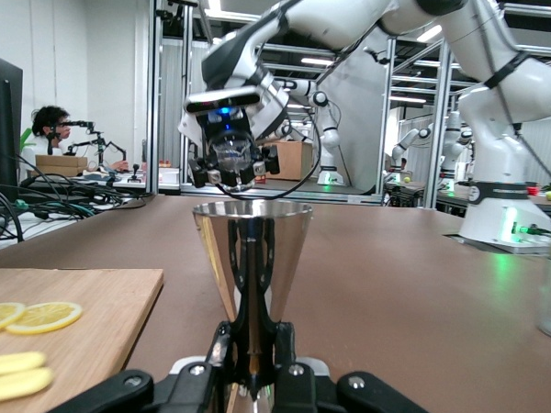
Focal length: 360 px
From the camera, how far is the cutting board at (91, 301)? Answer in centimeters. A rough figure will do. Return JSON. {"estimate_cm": 36}
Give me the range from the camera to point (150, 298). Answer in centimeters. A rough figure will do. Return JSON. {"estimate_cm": 39}
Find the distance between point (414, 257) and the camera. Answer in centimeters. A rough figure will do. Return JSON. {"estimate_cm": 70}
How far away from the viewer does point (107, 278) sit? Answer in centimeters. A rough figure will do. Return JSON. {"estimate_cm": 43}
